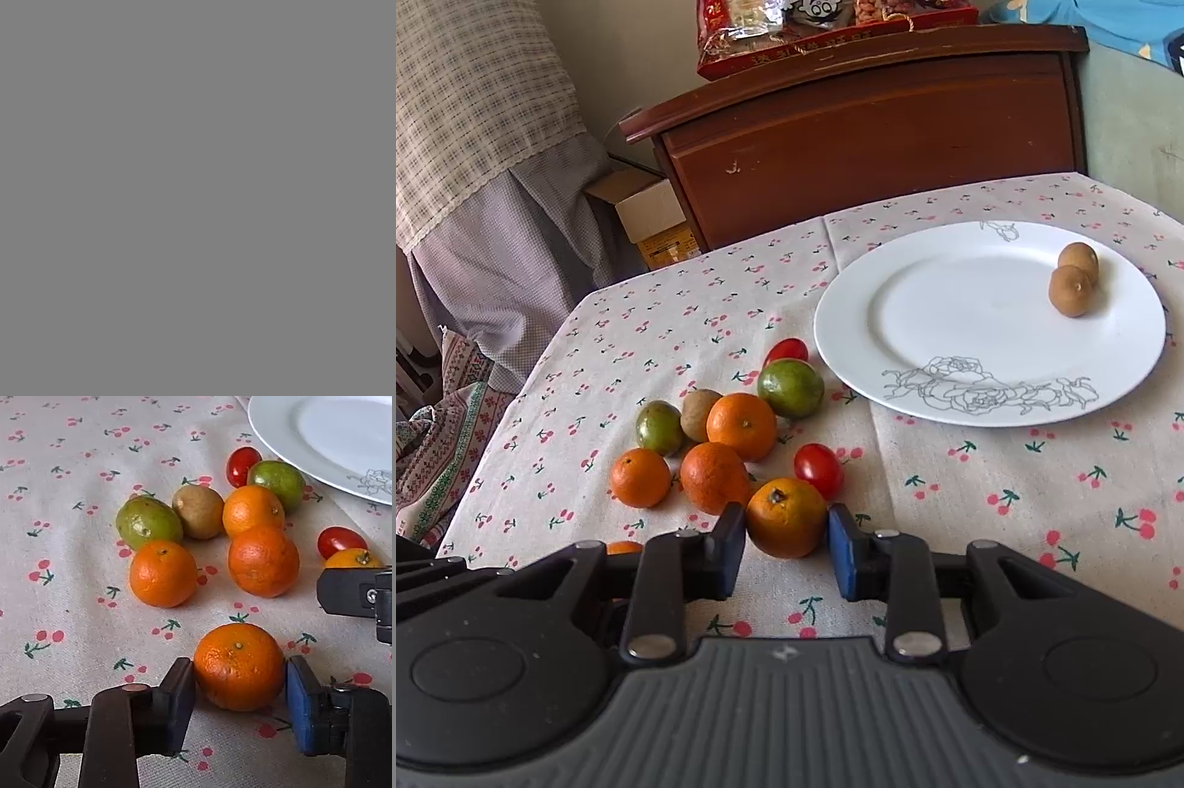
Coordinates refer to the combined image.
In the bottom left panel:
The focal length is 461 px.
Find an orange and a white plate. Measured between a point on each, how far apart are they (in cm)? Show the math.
Orange: pixel (239, 666), depth: about 14.2 cm
White plate: pixel (341, 426), depth: about 32.8 cm
Gap across the image: about 15.0 cm
Depth gap = 32.8 - 14.2 = 18.6 cm
Distance = sqrt(gap across the image^2 + depth gap^2) = sqrt(15.0^2 + 18.6^2) = 23.9 cm
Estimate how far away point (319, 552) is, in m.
0.232
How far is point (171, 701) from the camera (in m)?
0.109
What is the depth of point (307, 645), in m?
0.189
